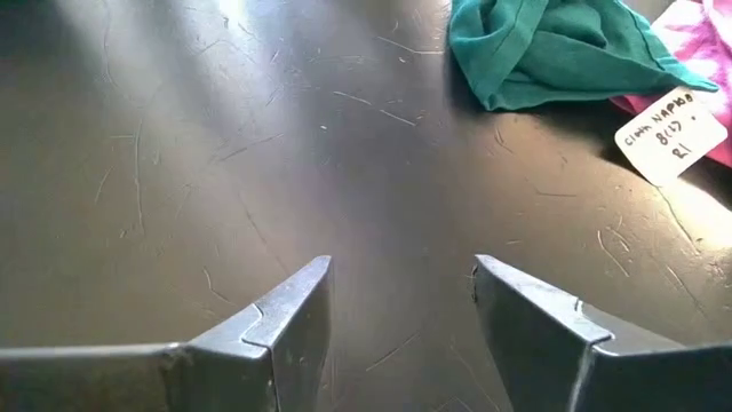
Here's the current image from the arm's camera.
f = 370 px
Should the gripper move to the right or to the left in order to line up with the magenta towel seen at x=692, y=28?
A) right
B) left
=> A
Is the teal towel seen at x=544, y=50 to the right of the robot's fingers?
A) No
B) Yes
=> B
